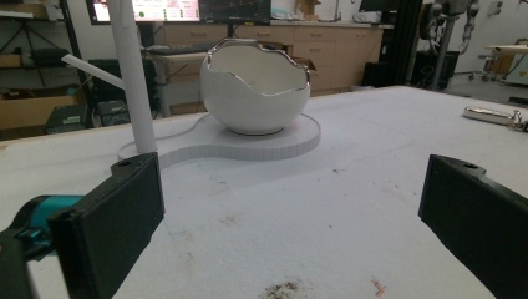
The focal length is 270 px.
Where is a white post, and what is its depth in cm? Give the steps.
Position in the image: (121, 16)
Edge pixels: (122, 77), (143, 73)
Apparent size = sqrt((143 - 122)^2 + (77 - 73)^2) = 21 px
Actual size: about 1.8 cm
Distance = focal length * actual size / apparent size = 270 * 1.8 / 21 = 23.1 cm
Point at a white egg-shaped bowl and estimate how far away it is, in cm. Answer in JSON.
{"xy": [240, 102], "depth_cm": 28.9}
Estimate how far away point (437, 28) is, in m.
2.754
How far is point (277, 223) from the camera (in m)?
0.204
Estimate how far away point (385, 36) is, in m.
3.297
